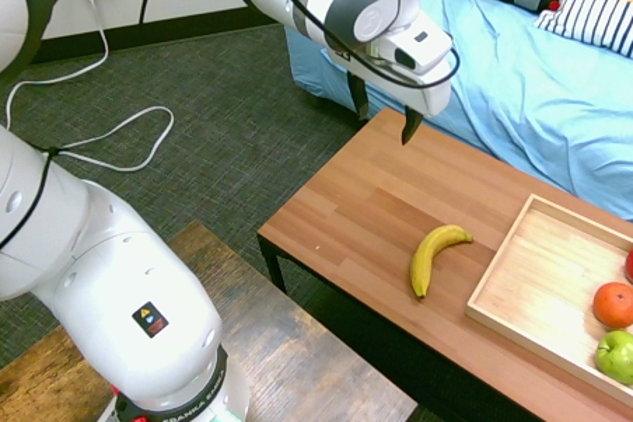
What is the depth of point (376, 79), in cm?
80.6
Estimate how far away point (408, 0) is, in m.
0.682
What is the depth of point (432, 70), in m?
0.721
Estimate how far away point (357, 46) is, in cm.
63.0
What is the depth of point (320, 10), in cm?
60.4
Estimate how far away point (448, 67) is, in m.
0.738
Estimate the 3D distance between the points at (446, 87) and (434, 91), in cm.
2.4
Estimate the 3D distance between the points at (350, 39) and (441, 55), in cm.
15.1
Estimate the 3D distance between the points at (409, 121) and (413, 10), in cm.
18.0
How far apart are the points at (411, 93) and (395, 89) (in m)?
0.028
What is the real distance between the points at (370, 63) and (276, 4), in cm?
19.0
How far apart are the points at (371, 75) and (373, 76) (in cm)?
0.3
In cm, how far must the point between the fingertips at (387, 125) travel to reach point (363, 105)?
4.9
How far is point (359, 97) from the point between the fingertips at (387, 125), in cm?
6.3
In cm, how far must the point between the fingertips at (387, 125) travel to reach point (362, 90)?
7.2
